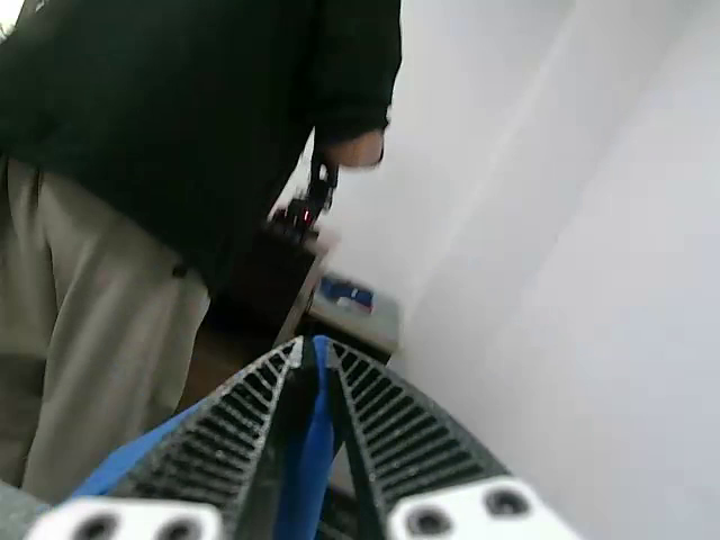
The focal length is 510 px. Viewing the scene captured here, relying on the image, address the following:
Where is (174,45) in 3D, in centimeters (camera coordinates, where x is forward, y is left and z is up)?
(52.2, 18.1, 22.1)

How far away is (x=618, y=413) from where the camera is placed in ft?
2.13

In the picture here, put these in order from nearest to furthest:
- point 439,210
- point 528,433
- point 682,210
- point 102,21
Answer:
point 102,21
point 682,210
point 528,433
point 439,210

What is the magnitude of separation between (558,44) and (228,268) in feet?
2.38

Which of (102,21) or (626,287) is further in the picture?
(626,287)

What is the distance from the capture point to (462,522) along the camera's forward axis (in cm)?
7.3

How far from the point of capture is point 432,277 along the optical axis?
111.9 centimetres

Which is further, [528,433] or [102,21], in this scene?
[528,433]

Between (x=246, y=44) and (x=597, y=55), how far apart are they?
65.4 centimetres

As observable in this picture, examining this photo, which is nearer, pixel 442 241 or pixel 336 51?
pixel 336 51

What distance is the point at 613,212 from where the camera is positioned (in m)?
0.81

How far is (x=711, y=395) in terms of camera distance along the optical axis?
0.53 m

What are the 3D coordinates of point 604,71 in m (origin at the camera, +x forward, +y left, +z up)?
(0.891, -0.437, 0.332)

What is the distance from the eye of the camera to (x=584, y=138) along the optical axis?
910 millimetres

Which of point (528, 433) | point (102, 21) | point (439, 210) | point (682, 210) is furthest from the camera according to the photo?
point (439, 210)

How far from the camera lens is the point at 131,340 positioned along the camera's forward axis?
619 millimetres

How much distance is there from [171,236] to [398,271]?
0.65 m

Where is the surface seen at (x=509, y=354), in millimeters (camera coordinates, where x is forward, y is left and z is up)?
(943, -287, -170)

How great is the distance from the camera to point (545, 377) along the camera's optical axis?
826mm

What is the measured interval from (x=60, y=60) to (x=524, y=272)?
800 mm

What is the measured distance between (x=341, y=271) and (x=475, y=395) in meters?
0.40

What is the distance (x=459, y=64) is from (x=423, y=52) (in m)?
0.08

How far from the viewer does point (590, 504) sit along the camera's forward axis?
25.33 inches
